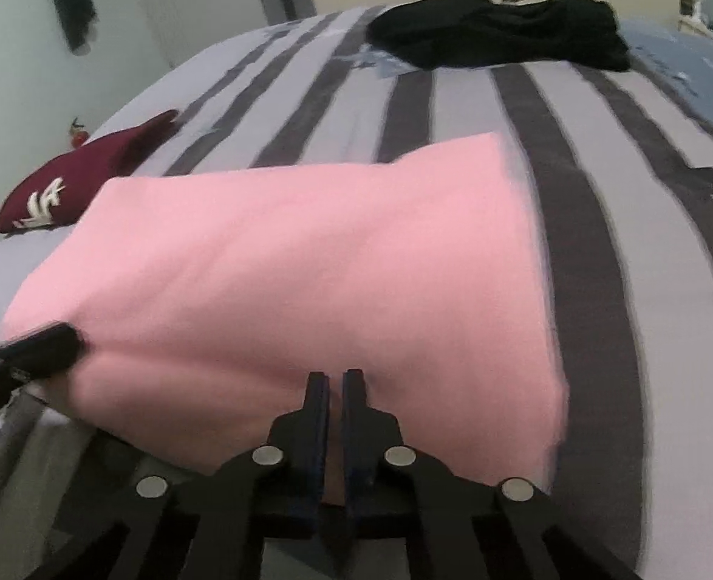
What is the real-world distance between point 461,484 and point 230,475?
48 millimetres

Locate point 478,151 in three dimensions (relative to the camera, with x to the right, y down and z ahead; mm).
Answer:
(60, -67, 167)

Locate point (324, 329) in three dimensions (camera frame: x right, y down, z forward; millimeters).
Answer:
(-11, 13, 125)

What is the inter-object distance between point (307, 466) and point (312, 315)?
5.9 cm

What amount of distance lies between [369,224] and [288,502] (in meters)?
0.103

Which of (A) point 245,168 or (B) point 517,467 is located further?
(A) point 245,168

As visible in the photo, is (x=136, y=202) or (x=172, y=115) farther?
(x=172, y=115)

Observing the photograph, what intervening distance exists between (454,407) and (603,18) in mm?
499

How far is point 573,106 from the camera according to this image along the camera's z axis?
25.0 cm

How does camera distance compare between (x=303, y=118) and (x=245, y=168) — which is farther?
(x=303, y=118)

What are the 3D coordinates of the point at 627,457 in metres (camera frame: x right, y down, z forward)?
(0.095, 0.058, 0.096)

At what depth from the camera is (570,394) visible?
118 millimetres

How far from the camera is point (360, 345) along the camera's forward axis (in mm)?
122

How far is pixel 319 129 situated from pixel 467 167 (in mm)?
179

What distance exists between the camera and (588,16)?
0.291 metres

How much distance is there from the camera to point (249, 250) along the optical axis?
14.0 centimetres

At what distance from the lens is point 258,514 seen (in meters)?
0.063

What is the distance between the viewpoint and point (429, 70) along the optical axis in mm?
353

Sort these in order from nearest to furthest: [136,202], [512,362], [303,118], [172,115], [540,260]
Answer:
1. [512,362]
2. [540,260]
3. [136,202]
4. [303,118]
5. [172,115]

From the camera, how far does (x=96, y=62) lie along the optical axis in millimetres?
1422

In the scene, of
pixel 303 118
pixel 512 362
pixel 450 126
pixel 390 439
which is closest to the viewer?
pixel 390 439

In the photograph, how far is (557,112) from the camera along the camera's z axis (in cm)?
24.6

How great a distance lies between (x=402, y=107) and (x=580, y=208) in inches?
7.21
